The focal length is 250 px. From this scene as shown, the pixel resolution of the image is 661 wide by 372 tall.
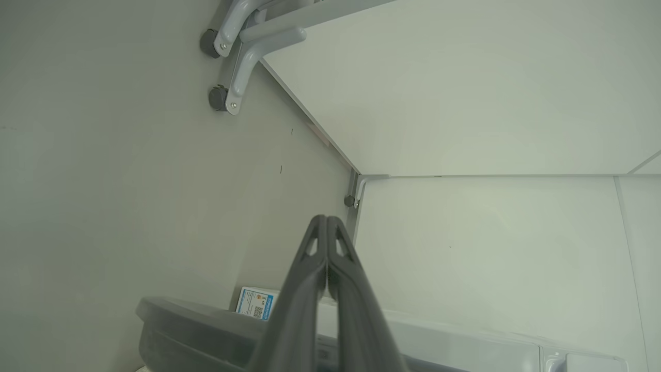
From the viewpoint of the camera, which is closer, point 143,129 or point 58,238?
point 58,238

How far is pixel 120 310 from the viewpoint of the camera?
442 mm

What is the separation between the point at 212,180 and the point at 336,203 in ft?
2.07

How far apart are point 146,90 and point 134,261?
0.34 metres

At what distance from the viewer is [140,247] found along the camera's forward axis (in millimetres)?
486

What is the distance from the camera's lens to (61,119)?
38.7cm

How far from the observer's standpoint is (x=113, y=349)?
0.42m

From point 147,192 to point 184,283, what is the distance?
0.21m

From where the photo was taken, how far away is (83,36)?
41.5cm

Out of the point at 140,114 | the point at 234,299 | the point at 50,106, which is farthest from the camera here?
the point at 234,299

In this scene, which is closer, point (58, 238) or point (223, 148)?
point (58, 238)

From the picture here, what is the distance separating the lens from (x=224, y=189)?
0.68 m

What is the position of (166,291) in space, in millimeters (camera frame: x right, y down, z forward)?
(-340, 227, 520)

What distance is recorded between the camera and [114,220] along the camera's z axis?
451mm

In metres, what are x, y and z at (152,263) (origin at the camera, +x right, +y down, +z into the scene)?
(-0.355, 0.163, 0.501)

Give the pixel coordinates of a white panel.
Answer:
(465, 103)

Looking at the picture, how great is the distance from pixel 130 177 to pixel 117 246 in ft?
0.42

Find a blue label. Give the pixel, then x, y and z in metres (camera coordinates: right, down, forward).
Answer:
(255, 303), at (-0.183, 0.298, 0.625)

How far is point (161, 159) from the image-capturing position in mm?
538
